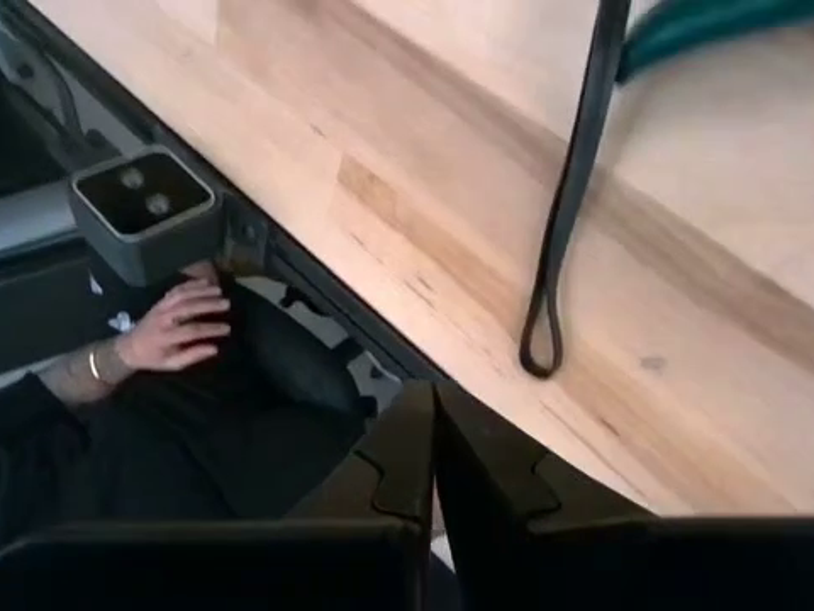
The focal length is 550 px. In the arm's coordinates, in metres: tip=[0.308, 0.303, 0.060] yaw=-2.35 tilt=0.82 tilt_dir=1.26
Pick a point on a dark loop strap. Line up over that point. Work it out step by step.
Dark loop strap: pixel (604, 43)
Where the gripper would land: (603, 258)
Error right in the picture ≈ -0.012 m
Error up in the picture ≈ 0.052 m
Picture right, in the arm's axes = (cos(yaw), sin(yaw)) = (cos(-2.35), sin(-2.35)) = (-0.703, -0.711)
Picture up, in the arm's axes = (-sin(yaw), cos(yaw)) = (0.711, -0.703)
Move = error right × picture right + error up × picture up = -0.012 × (-0.703, -0.711) + 0.052 × (0.711, -0.703) = (0.045, -0.028) m
Goal = tip + move = (0.308, 0.303) + (0.045, -0.028) = (0.353, 0.275) m
Length of the move = √(0.045² + (-0.028)²) = 0.053 m
Lined up before the move (within 0.02 m)? 0.053 ≥ 0.02, so no
